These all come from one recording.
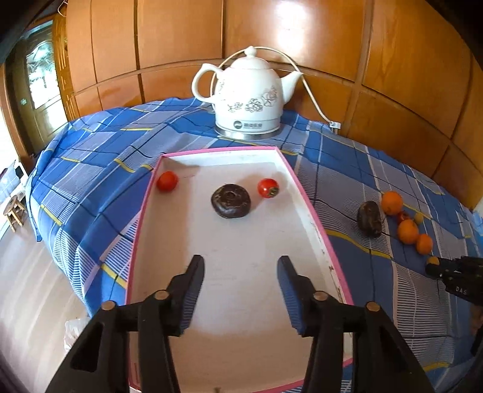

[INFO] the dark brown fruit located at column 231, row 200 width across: 43 mm
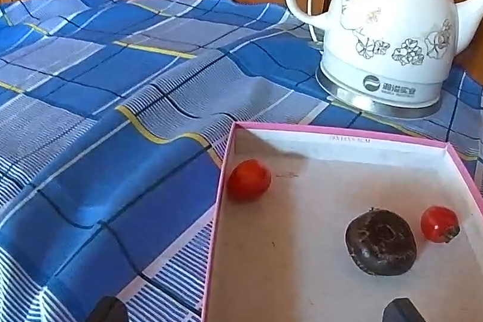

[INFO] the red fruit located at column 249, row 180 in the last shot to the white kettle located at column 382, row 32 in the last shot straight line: 206 mm
